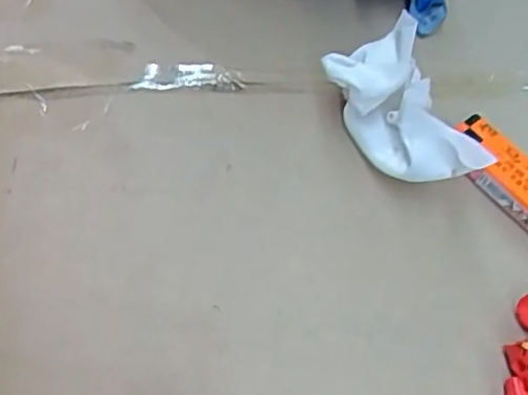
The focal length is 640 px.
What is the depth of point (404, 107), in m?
0.259
